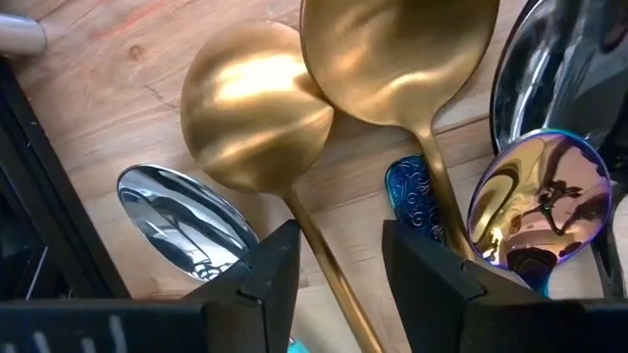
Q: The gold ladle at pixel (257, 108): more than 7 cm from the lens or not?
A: Yes.
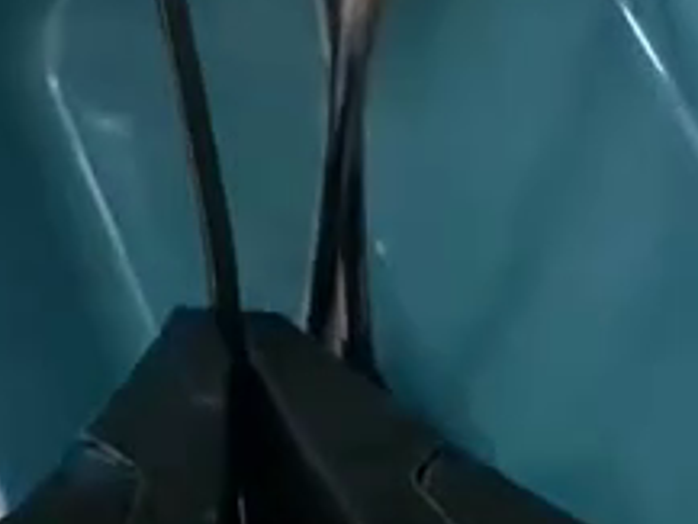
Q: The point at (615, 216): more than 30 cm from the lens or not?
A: No.
